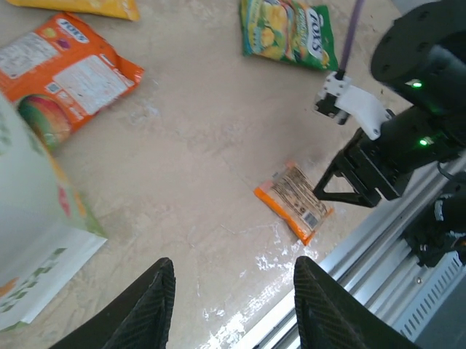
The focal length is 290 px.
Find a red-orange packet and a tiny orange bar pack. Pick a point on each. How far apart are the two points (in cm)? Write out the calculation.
Red-orange packet: at (62, 73), depth ≈ 32.9 cm
Tiny orange bar pack: at (295, 202), depth ≈ 39.6 cm
Gap across the image ≈ 32.7 cm
Depth gap = 39.6 − 32.9 = 6.7 cm
Straight-line distance = √(gap across the image² + depth gap²) = √(32.7² + 6.7²) = 33.4 cm
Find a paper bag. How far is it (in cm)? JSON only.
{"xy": [29, 218], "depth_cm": 13.5}
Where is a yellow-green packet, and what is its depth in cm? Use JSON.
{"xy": [291, 33], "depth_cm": 44.9}
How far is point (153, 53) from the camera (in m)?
0.402
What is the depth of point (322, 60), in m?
0.468
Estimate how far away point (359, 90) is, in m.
0.288
